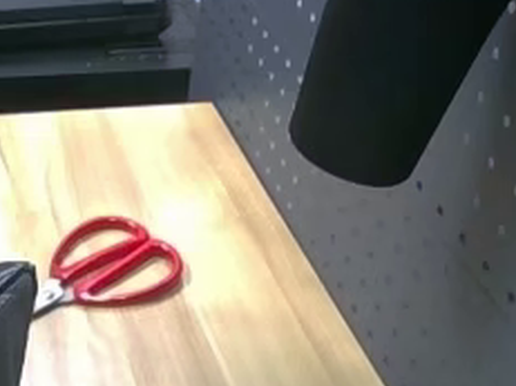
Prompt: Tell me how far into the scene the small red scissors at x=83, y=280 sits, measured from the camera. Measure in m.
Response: 0.62

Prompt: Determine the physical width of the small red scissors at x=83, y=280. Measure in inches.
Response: 4

